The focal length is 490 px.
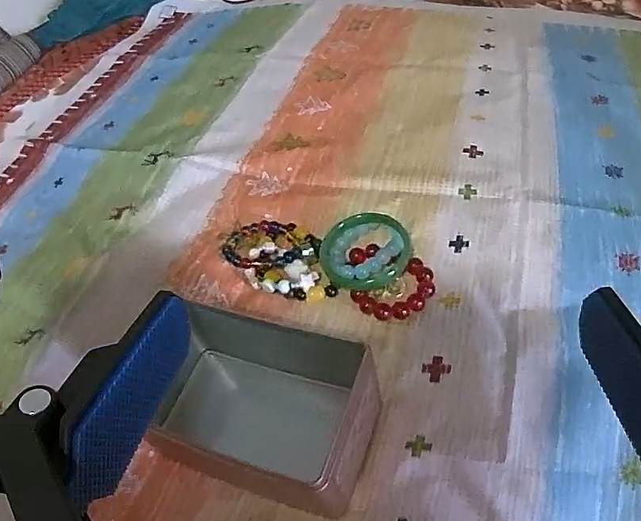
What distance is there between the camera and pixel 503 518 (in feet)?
0.813

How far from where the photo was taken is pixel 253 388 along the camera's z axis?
13.40 inches

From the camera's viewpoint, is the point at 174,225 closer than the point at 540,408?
No

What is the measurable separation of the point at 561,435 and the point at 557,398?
27 millimetres

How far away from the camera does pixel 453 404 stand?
0.304 meters

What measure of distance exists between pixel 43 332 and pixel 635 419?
1.431 feet

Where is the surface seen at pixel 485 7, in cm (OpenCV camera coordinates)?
(25.5, -39.2, 66.4)

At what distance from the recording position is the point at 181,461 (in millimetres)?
299

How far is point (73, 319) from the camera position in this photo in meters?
0.394

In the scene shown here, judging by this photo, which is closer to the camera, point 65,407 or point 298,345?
point 65,407

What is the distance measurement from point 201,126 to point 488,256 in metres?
0.363

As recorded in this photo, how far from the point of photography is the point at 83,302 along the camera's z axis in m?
0.405

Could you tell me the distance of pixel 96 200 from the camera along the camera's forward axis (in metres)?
0.500

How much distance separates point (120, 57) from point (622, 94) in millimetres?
772

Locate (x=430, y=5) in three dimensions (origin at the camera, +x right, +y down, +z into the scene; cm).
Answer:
(17.0, -40.3, 69.1)

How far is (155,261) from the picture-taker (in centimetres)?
42.8

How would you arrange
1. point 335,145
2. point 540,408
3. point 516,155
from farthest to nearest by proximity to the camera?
1. point 335,145
2. point 516,155
3. point 540,408
